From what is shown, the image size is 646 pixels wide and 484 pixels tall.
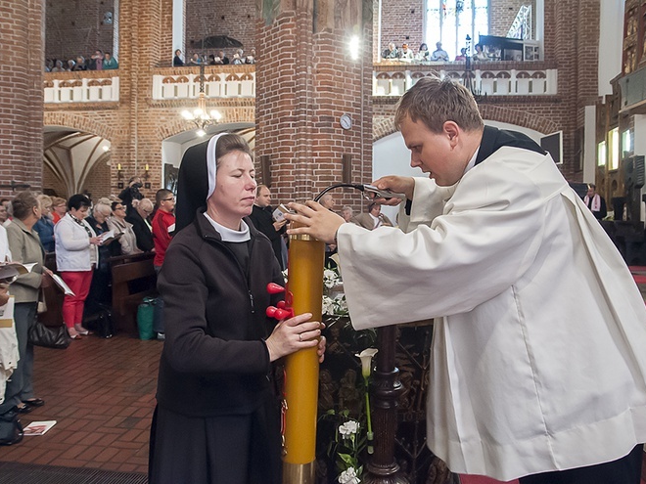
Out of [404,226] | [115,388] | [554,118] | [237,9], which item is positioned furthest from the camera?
[237,9]

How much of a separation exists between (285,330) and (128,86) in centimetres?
1517

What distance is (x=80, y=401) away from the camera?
449 centimetres

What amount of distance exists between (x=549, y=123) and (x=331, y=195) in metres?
9.53

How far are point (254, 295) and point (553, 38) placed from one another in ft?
52.4

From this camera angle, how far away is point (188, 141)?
16.1 m

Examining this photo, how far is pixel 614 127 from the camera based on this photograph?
39.3 feet

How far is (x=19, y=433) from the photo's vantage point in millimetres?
3762

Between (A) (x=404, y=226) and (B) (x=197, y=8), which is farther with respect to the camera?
(B) (x=197, y=8)

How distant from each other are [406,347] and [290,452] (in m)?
1.22

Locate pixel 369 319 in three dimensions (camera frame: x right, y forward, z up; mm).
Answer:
(125, 1559, -208)

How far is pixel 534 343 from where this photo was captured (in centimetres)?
148

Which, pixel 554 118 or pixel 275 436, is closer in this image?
pixel 275 436

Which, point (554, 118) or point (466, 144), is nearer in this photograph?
point (466, 144)

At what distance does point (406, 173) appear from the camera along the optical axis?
14683 mm

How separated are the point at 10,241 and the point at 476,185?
398 centimetres

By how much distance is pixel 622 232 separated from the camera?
9.72 meters

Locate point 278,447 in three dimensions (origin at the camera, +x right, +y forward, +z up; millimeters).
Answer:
(-144, 1870, -665)

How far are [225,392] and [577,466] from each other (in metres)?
0.98

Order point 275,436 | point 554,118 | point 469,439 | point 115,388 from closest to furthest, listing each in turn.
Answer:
point 469,439 < point 275,436 < point 115,388 < point 554,118

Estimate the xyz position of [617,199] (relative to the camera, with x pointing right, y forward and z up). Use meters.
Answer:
(5.59, 11.00, 0.80)

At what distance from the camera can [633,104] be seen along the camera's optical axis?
1027cm

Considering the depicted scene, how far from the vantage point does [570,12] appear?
48.5ft
